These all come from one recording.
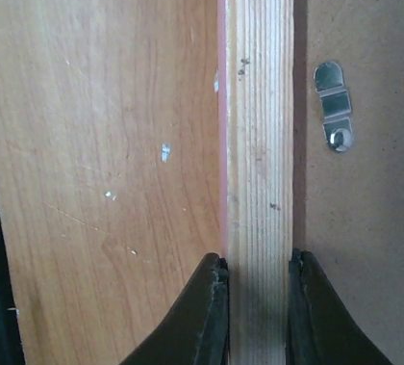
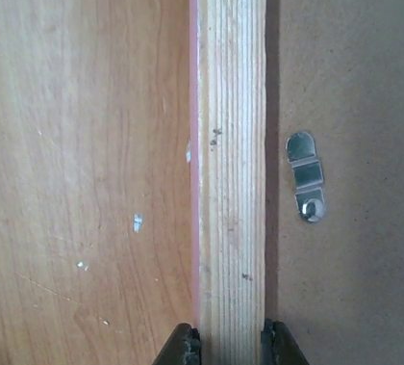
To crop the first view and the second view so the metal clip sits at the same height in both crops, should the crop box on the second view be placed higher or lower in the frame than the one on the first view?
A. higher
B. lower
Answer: B
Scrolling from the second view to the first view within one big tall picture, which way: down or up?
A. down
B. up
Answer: A
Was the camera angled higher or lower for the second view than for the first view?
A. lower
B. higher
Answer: B
